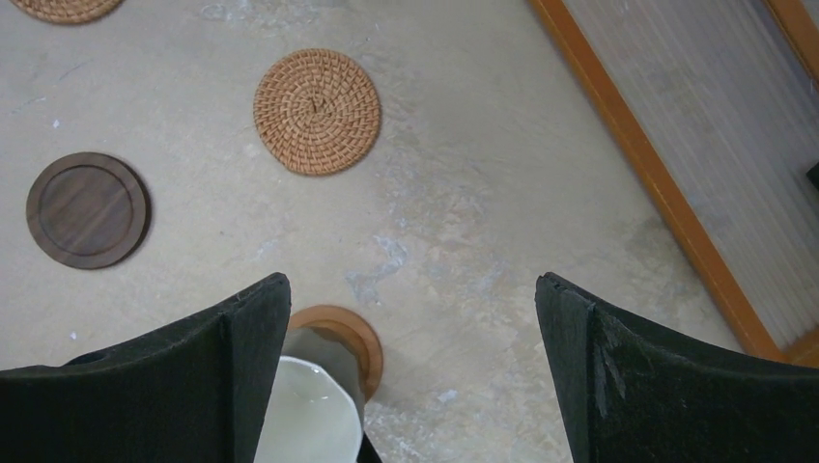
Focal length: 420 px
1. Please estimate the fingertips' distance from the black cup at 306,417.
124 mm.
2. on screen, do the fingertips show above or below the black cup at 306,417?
Above.
